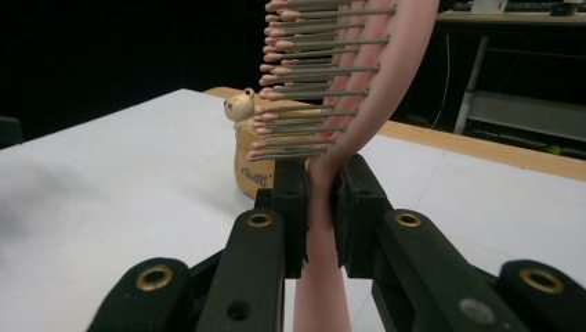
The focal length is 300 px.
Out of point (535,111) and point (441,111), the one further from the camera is point (441,111).
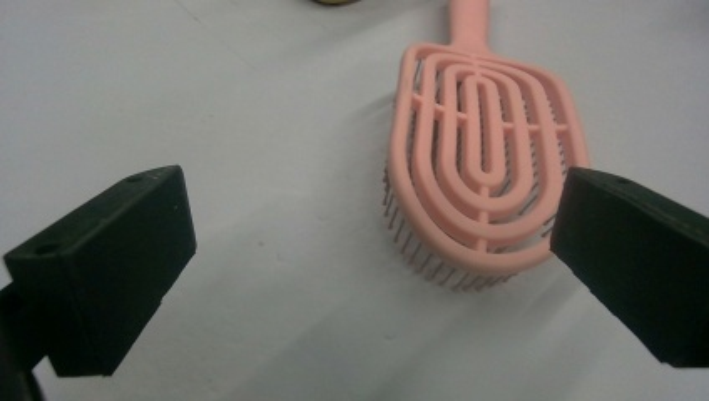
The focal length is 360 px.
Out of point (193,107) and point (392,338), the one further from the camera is point (193,107).
